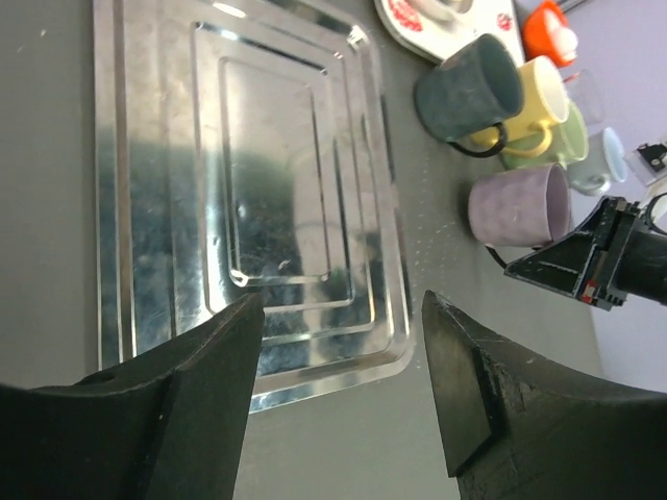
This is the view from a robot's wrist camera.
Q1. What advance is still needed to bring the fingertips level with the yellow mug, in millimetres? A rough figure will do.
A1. 332

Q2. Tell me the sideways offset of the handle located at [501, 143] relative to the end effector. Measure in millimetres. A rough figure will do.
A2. 167 to the right

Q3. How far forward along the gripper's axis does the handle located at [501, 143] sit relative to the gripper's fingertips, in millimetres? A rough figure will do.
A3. 280

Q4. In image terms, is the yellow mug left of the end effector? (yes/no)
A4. No.

